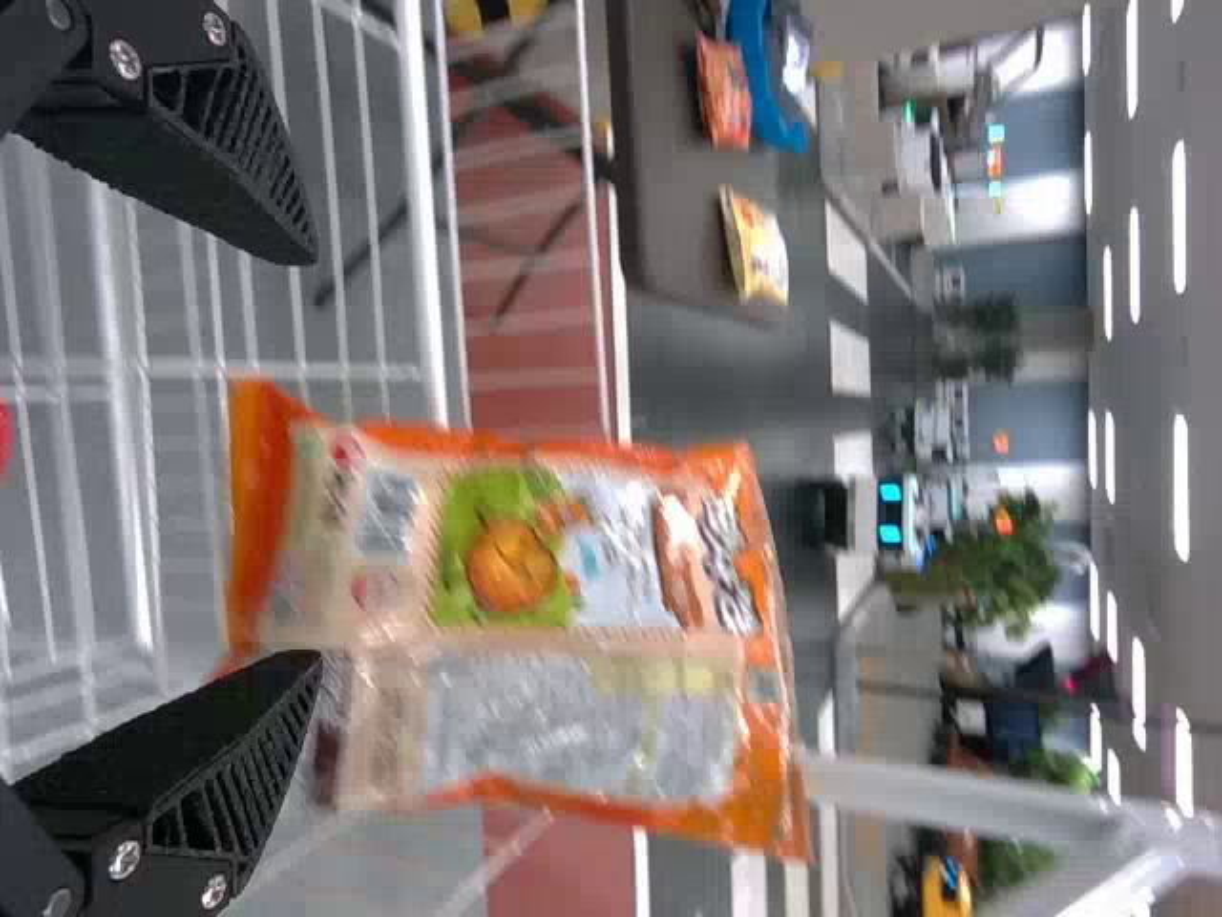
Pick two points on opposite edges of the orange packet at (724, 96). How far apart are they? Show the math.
Physical span: about 16.9 cm
Edges: (721, 41), (727, 148)
Apparent span = sqrt((727 - 721)^2 + (148 - 41)^2) = 107 px
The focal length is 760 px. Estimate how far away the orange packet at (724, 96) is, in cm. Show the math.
Distance from the camera = focal length * physical span / apparent span = 760 * 16.9 / 107 = 120.0 cm
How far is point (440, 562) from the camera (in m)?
0.256
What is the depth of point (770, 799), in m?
0.265
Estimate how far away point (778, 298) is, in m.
1.458
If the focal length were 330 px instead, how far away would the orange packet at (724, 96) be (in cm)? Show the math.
Distance from the camera = focal length * physical span / apparent span = 330 * 16.9 / 107 = 52.1 cm
